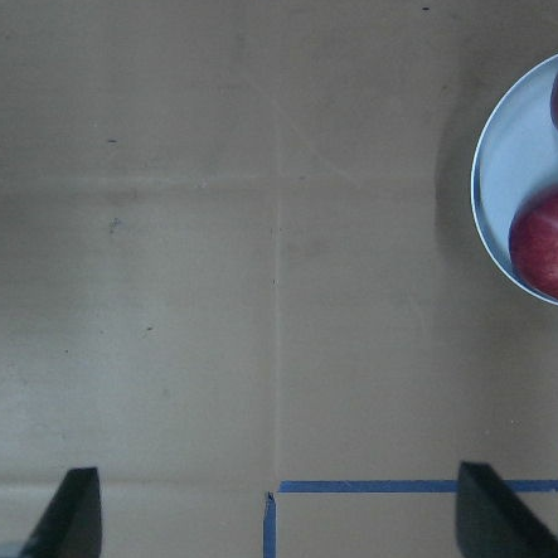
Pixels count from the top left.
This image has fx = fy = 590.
- Can the camera see the plate right now? (Y/N)
- Y
